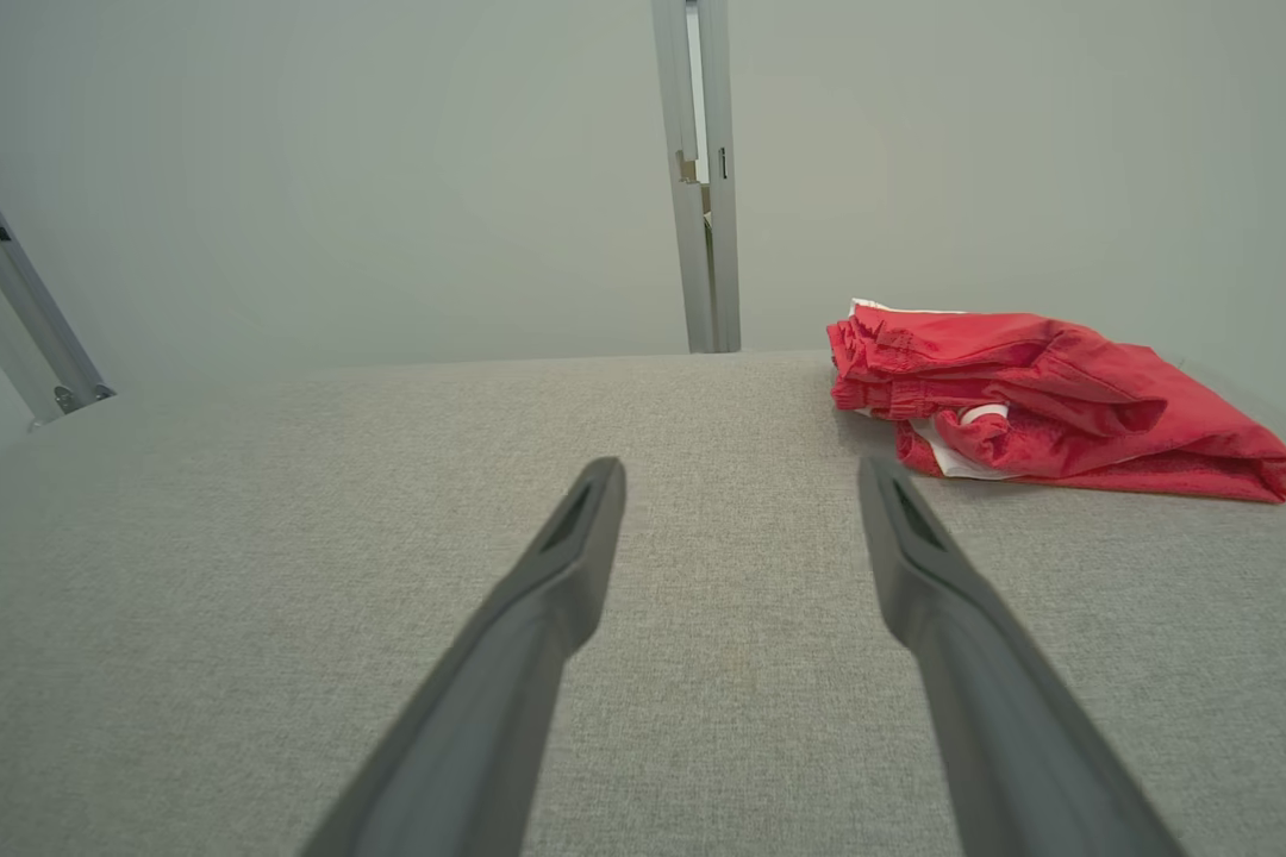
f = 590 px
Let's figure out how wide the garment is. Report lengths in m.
0.087

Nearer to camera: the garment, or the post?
garment

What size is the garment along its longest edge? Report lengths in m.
0.218

